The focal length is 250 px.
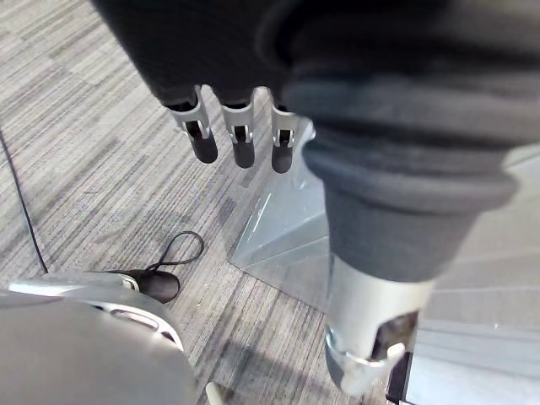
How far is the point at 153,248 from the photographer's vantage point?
55.4 centimetres

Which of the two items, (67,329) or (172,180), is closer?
(67,329)

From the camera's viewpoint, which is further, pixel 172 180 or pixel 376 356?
pixel 172 180

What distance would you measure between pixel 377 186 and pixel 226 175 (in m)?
0.62

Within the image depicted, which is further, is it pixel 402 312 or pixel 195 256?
pixel 195 256

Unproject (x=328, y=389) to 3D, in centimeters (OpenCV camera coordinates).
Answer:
(12.4, 42.0, 59.8)

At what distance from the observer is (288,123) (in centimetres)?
14.3

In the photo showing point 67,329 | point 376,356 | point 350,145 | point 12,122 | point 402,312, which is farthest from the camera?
point 12,122

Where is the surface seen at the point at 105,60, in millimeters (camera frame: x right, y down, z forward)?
(-440, -388, 657)

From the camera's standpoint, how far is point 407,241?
0.08 m

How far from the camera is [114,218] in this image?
0.54 metres

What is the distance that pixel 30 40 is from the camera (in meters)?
0.61

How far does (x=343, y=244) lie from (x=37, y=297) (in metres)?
0.21

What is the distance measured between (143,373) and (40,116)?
66.2cm

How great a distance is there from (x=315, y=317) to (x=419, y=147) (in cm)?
64.7

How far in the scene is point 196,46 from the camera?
0.210 ft

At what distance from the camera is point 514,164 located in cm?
13.9

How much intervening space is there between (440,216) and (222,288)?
0.57 m

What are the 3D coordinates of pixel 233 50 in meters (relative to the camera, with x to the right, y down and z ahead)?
(-0.010, -0.040, 0.063)

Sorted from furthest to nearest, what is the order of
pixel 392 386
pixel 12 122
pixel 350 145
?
pixel 392 386
pixel 12 122
pixel 350 145

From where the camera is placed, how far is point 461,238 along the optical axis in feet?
0.26

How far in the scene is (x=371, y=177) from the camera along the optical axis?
0.221ft

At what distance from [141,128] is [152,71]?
64.3 centimetres
